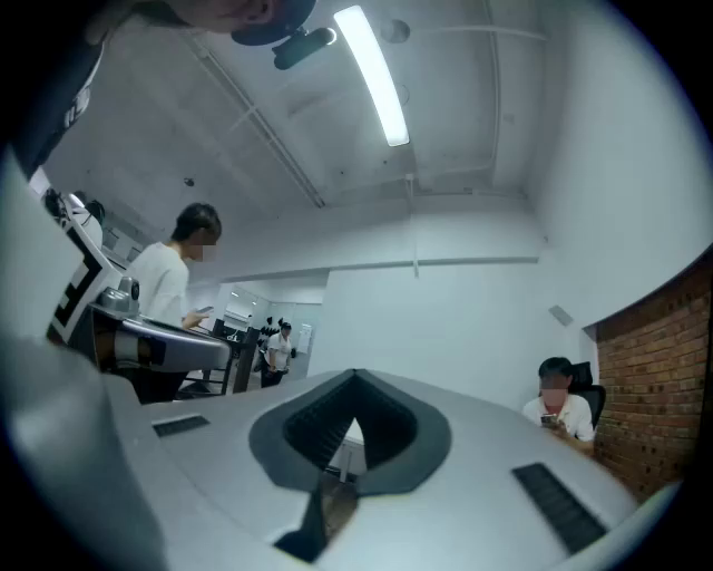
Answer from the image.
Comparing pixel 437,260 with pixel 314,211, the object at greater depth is pixel 314,211.
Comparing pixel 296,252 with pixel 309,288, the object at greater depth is pixel 309,288.
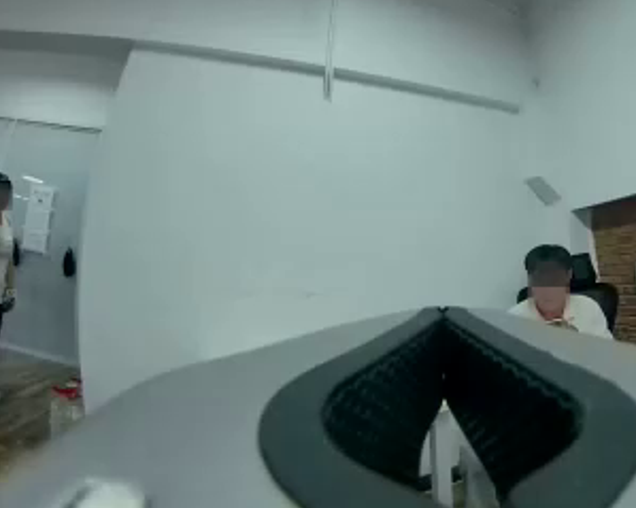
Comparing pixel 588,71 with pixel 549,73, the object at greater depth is pixel 549,73.
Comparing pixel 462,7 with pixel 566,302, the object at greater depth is pixel 462,7.
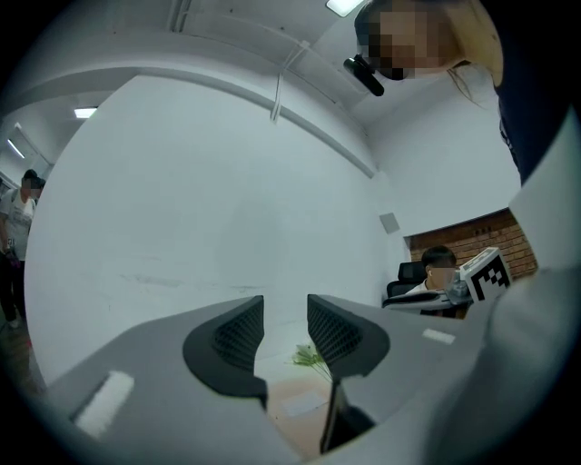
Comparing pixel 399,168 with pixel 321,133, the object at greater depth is pixel 399,168.
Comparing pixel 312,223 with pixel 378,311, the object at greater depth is pixel 312,223.
